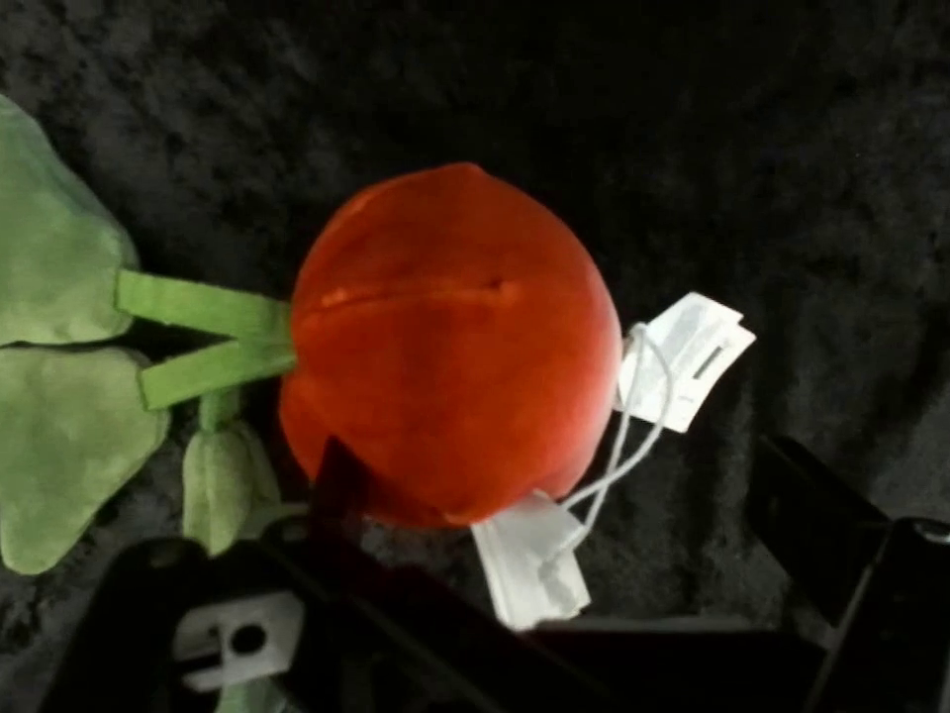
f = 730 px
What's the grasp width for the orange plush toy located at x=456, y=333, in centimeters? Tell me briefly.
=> Approximately 6.7 centimeters.
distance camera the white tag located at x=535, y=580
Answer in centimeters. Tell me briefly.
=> I'd say 14.9 centimeters.
